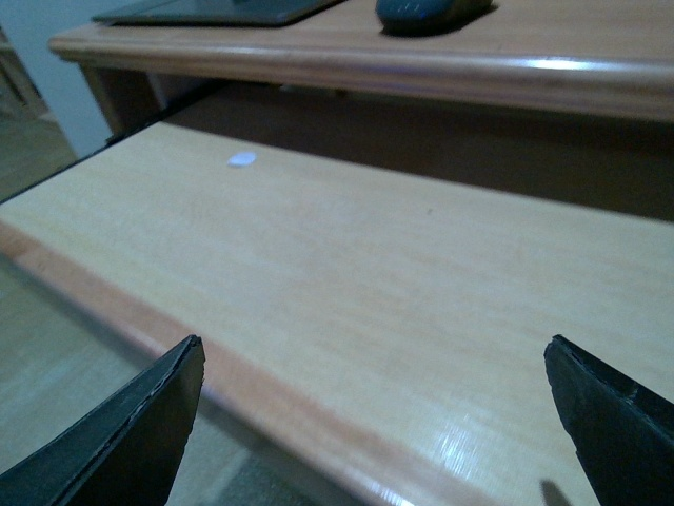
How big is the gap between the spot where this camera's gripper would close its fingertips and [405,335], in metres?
0.10

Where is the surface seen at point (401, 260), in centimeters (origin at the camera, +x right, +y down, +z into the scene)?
(3.7, 0.2, 24.0)

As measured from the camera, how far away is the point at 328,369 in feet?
0.62

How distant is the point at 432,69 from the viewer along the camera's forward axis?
245 mm

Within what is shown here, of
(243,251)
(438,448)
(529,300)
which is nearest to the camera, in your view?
(438,448)

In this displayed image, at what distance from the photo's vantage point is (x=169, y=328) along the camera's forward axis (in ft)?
0.70

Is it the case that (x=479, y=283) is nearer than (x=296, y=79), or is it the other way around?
(x=479, y=283)

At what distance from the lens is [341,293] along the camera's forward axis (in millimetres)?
226

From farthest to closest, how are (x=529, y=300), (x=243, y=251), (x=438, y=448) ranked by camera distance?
(x=243, y=251) → (x=529, y=300) → (x=438, y=448)

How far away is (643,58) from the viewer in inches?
7.83

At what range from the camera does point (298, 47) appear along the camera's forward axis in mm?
290

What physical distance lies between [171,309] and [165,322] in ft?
0.05

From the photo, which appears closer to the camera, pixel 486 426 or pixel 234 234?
pixel 486 426

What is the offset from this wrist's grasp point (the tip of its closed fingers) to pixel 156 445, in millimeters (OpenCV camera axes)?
(-42, 13, -21)

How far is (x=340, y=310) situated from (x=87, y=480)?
0.528 feet

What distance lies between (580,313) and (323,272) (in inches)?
5.18

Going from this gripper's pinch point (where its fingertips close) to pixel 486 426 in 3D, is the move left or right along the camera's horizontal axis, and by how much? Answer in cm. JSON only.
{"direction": "right", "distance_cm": 4.9}

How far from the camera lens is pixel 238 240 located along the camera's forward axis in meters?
0.28

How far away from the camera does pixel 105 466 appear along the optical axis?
6.5 centimetres

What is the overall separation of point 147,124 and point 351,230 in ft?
1.05

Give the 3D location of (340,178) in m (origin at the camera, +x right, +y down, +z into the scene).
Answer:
(0.003, -0.060, 0.318)

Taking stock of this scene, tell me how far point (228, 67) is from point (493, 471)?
0.33 meters

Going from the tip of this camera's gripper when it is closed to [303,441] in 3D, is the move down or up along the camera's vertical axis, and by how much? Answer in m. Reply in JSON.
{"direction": "down", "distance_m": 0.044}

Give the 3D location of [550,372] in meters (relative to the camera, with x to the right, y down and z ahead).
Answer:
(0.052, 0.028, 0.101)

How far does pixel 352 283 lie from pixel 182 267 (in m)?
0.11

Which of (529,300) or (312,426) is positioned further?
(529,300)

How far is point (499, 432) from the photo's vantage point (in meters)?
0.16
